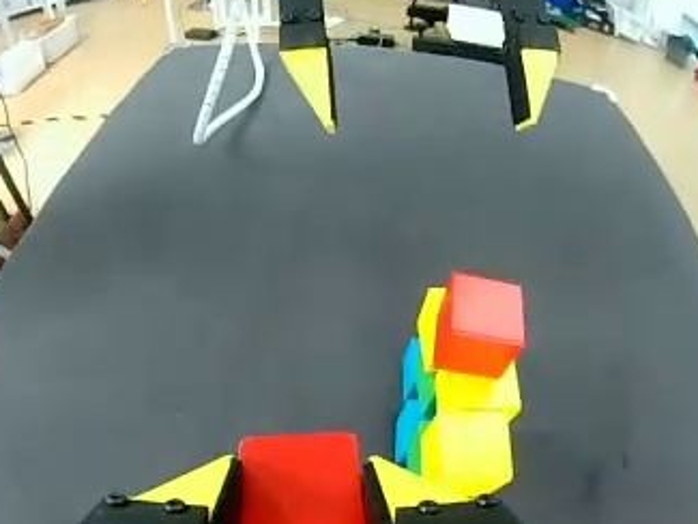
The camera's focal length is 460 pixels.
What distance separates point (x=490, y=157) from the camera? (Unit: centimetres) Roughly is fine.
Estimated at 44 cm.
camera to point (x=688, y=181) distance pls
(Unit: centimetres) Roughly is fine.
186 cm.
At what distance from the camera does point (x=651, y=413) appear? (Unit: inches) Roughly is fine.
10 in from the camera.
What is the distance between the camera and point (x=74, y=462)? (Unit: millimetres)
Depth: 219 mm.
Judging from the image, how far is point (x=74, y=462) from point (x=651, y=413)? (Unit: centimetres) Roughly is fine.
approx 39 cm
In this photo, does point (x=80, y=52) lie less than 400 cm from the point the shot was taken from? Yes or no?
Yes.
